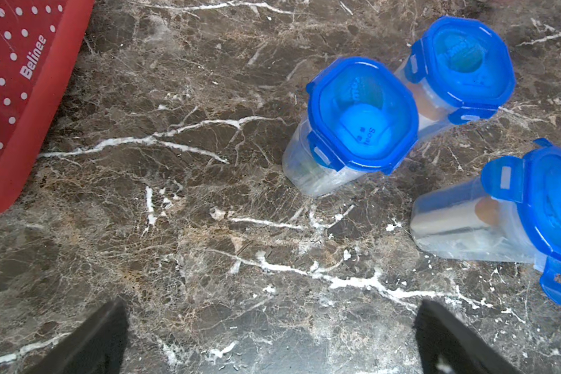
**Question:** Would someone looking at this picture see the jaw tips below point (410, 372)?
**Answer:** no

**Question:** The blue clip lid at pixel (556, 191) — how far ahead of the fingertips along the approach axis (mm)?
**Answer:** 125

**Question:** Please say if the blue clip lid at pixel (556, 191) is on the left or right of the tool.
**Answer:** right

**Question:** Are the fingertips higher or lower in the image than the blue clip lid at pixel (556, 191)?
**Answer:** lower

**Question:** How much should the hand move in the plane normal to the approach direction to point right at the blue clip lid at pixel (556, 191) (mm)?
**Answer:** right by 216, then down by 38

